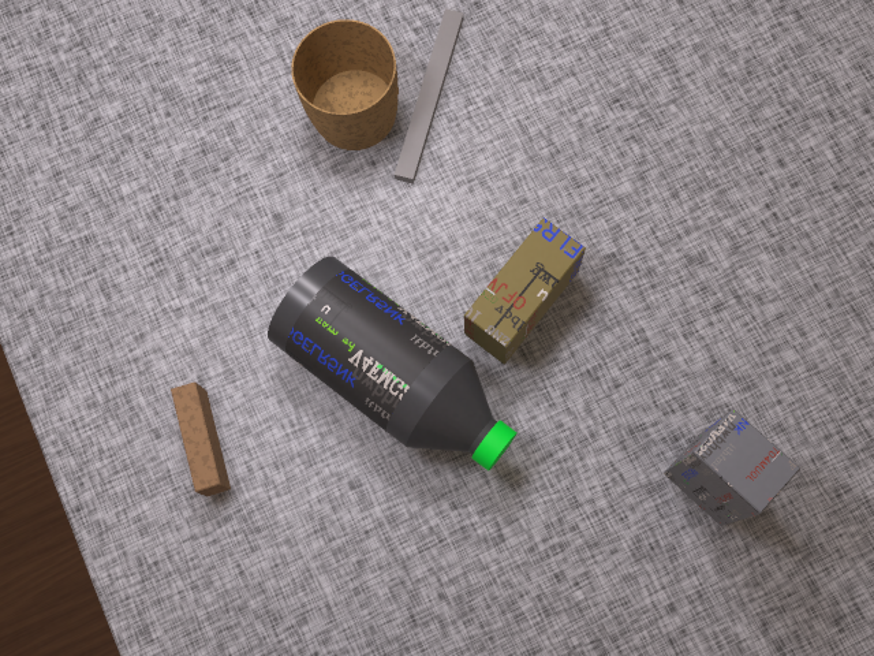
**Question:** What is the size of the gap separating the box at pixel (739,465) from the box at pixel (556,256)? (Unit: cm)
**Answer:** About 12 centimetres

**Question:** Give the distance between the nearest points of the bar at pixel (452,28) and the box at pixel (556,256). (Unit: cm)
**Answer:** About 10 centimetres

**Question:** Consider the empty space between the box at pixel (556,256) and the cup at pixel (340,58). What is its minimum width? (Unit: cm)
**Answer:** About 13 centimetres

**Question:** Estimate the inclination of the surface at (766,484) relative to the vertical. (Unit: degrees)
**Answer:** About 90°

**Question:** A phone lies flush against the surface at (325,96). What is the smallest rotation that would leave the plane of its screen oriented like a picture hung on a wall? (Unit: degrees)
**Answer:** About 89°

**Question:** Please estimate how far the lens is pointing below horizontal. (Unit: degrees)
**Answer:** About 75°

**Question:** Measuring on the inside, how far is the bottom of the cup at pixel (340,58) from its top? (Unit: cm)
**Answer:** About 6 centimetres

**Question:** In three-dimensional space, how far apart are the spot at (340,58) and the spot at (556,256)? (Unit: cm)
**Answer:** About 22 centimetres

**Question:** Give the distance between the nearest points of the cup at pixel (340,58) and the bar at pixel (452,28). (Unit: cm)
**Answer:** About 1 centimetre

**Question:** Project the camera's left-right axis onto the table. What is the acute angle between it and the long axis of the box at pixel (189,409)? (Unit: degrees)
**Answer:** About 73°

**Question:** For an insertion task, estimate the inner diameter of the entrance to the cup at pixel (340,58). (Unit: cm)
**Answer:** About 7 centimetres

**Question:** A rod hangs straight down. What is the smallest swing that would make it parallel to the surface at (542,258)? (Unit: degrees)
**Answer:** About 90°

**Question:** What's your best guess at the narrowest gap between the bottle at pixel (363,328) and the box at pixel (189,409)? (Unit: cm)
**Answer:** About 5 centimetres

